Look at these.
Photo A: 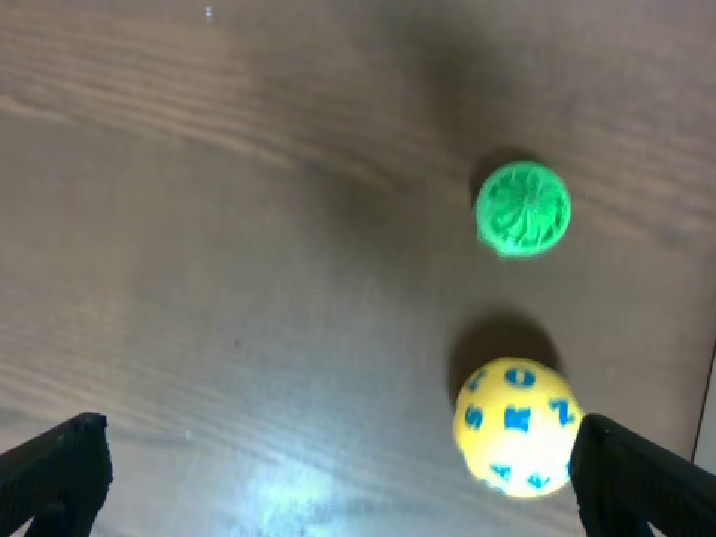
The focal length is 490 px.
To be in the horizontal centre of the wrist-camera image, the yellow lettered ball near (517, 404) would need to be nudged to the left.
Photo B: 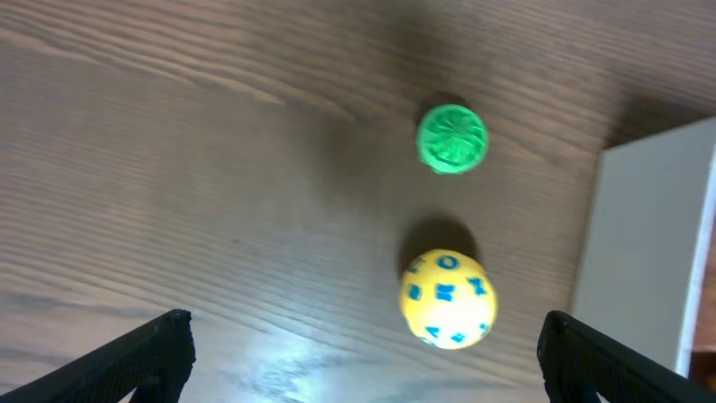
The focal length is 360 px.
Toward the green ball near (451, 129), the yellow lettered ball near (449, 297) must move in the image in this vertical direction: up.
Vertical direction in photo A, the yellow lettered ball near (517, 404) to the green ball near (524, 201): up.
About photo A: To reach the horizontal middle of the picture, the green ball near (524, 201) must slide left.
